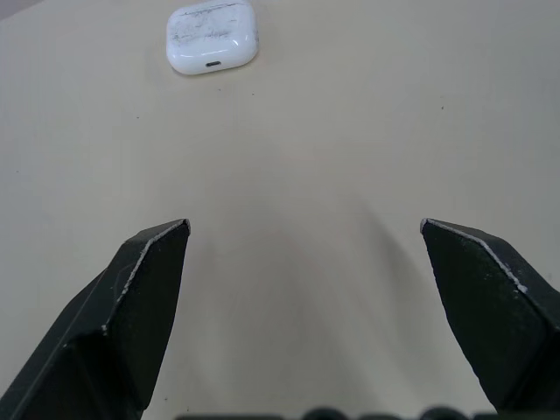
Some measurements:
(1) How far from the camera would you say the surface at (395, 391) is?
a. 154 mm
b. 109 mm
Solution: b. 109 mm
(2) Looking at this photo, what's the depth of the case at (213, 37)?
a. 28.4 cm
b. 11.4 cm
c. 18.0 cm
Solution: c. 18.0 cm
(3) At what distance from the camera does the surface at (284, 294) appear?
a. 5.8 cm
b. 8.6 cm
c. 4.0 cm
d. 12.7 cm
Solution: d. 12.7 cm
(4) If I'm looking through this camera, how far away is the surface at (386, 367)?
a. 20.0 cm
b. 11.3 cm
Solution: b. 11.3 cm
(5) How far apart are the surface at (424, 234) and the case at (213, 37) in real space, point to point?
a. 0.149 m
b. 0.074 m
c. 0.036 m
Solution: a. 0.149 m
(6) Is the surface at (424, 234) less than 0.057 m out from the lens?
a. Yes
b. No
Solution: b. No
